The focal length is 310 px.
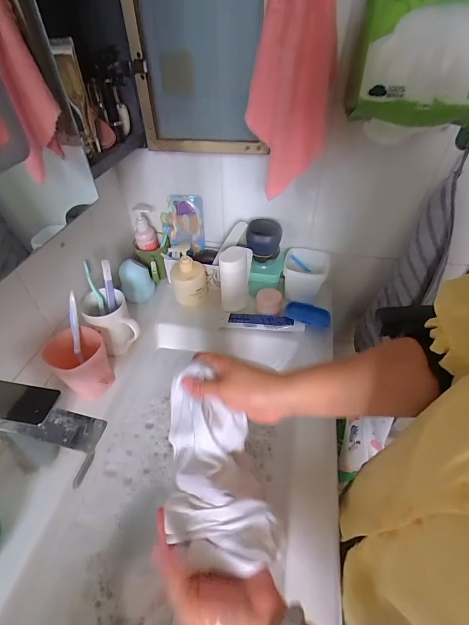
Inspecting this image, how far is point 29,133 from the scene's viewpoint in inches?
22.96

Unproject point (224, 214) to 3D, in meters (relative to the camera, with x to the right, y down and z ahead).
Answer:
(-0.023, -0.232, 0.719)

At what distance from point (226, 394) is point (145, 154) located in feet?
1.647

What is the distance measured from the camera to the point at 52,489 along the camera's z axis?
0.479 meters

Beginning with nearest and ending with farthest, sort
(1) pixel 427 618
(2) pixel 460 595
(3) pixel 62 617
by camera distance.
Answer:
(2) pixel 460 595, (1) pixel 427 618, (3) pixel 62 617

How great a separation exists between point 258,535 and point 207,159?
1.966 feet

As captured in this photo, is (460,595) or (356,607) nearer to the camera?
(460,595)

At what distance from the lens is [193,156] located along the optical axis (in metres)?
0.590

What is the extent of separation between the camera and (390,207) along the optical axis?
0.611 meters

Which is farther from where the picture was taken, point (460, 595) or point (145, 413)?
point (145, 413)

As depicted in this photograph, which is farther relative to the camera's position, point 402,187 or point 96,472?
point 402,187

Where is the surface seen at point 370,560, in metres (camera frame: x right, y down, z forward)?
(0.127, 0.232, 0.295)

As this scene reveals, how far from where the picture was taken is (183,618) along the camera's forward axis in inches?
10.28

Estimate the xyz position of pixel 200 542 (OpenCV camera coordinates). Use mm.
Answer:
(-34, 225, 307)

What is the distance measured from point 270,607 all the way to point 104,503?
0.320 m

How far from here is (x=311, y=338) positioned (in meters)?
0.635

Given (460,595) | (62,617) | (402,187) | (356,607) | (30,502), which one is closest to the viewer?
(460,595)

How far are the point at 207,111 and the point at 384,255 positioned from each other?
527 mm

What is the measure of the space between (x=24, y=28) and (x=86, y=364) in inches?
21.46

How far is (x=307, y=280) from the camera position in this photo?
0.653 meters

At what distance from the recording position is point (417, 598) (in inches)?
8.19

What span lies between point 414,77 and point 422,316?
0.315 metres

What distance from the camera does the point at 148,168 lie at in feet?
2.055
